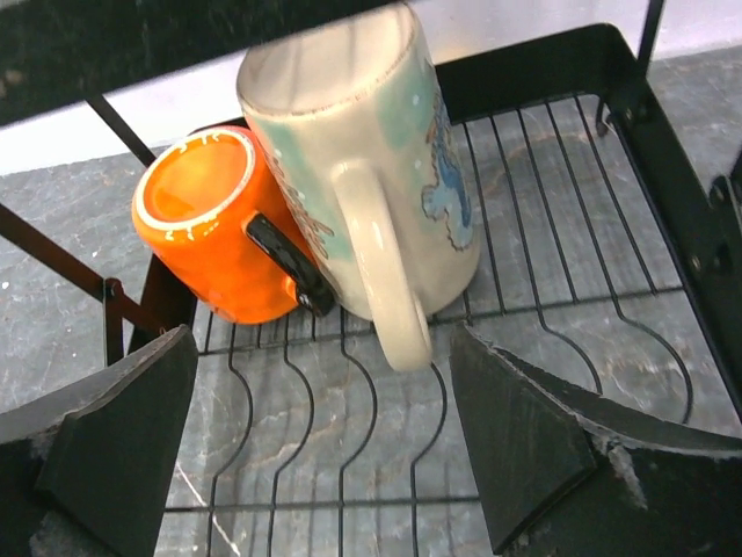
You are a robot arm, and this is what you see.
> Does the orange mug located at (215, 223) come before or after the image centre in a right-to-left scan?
after
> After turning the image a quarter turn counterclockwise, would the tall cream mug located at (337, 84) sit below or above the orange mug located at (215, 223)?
above
